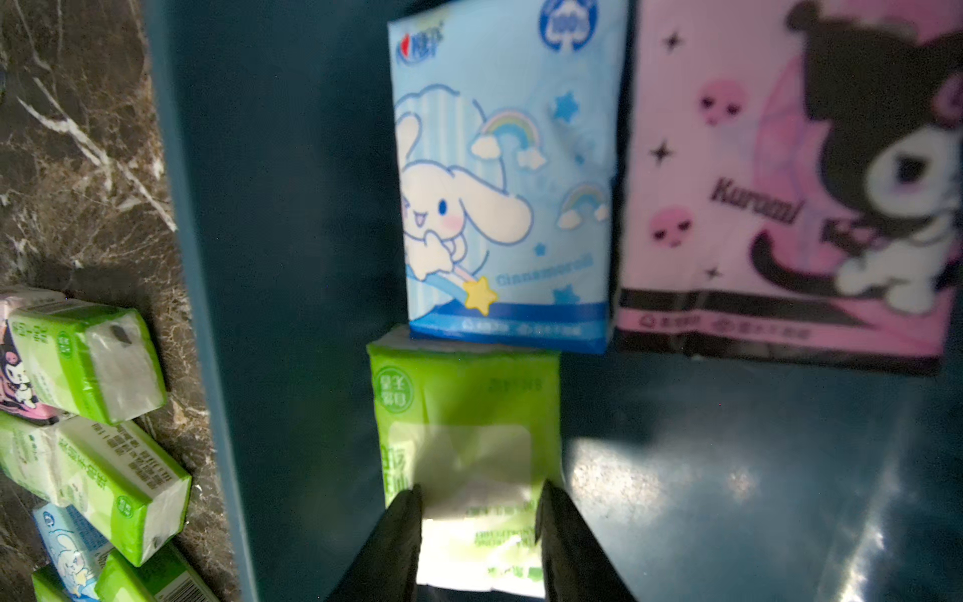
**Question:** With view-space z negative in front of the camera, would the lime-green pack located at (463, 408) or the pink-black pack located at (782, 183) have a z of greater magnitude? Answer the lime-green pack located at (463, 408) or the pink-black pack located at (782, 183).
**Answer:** The lime-green pack.

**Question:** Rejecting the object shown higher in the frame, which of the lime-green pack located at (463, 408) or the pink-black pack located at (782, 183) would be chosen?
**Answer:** The lime-green pack.

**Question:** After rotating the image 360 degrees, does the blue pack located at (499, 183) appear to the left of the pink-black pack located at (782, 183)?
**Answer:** Yes.

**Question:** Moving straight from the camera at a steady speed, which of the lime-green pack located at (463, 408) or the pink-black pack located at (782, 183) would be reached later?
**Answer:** The lime-green pack.

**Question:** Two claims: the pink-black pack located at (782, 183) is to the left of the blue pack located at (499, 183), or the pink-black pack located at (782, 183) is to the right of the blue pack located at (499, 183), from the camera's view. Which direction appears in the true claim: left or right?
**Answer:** Right.

